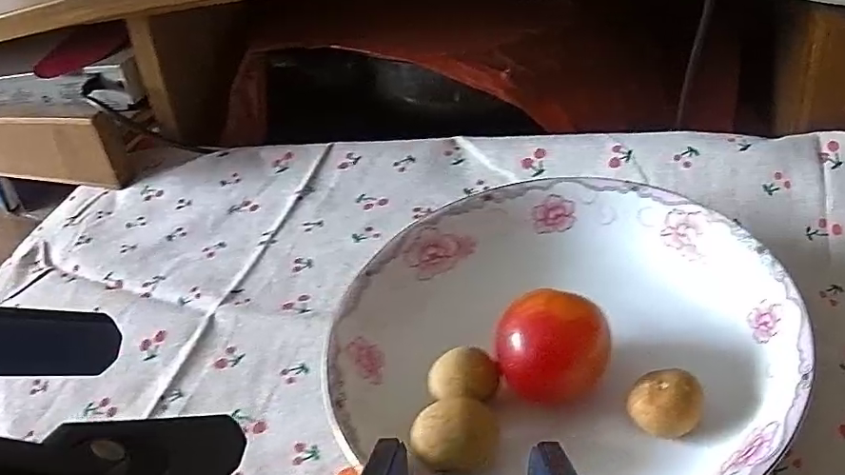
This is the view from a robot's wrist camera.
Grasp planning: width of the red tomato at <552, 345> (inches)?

Probably around 1.7 inches.

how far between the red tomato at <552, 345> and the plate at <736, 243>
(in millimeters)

About 98 millimeters, straight-line.

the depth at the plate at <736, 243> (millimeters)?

About 281 millimeters.

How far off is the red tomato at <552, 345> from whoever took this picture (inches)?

9.7 inches.

